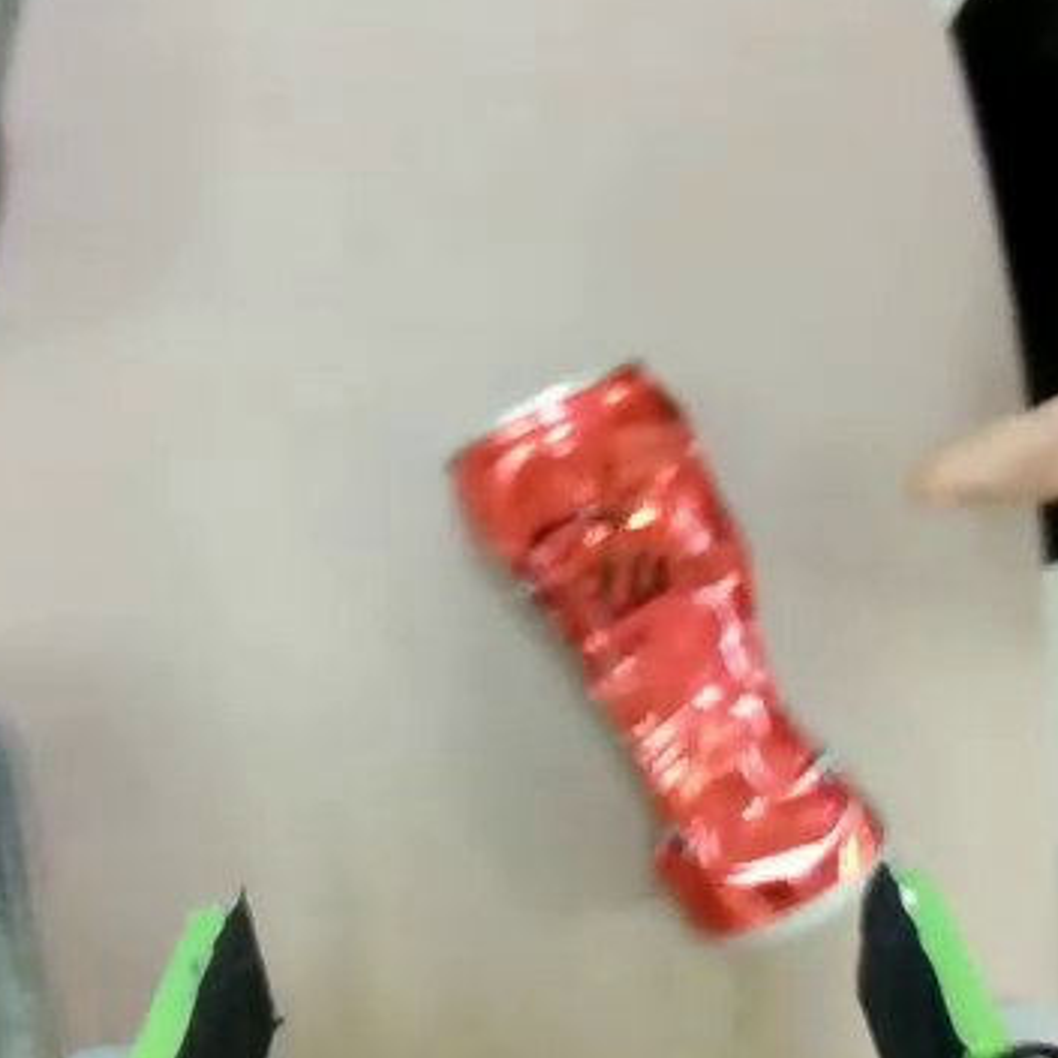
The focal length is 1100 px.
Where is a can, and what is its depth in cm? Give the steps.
Position in the image: (662, 650)
Opposite edges: (539, 397), (798, 916)
Apparent size = √((798 − 539)² + (916 − 397)²) = 580 px
Actual size ≈ 12.0 cm
Distance = focal length × actual size ÷ apparent size = 1100 × 12.0 ÷ 580 = 22.8 cm
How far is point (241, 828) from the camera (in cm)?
25.1
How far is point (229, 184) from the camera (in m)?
0.264
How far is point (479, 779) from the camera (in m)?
0.258
